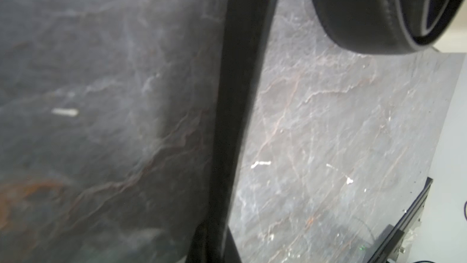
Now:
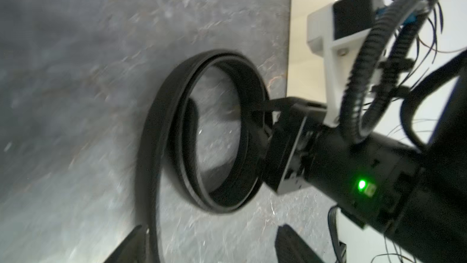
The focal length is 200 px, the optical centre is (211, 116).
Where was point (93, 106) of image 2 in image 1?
out of view
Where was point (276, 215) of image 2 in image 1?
[391, 122]
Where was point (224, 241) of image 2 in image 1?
[338, 137]
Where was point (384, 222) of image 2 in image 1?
moved
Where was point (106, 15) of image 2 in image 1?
out of view
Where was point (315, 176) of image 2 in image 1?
moved
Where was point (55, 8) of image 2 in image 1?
out of view
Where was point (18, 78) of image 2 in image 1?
out of view
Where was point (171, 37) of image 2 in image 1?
out of view
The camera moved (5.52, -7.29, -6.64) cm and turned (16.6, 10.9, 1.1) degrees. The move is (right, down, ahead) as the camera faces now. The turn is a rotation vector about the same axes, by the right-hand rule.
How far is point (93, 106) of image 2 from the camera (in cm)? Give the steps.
In image 1: out of view, so can't triangulate
Depth by eye ≈ 13.7 cm
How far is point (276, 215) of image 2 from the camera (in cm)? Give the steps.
In image 1: (391, 122)
Lens distortion: small, but non-square pixels can throw off triangulation
Depth by eye ≈ 31.4 cm
